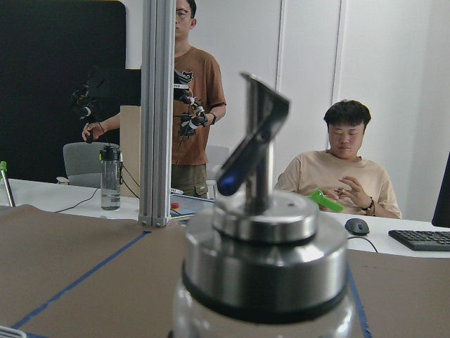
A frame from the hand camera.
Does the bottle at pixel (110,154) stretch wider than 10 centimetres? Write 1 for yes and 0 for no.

0

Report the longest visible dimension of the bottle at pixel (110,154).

23.9 centimetres

